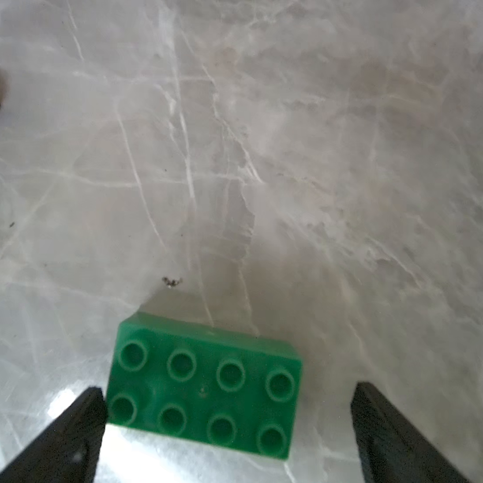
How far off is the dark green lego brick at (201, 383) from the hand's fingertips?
0.9 cm
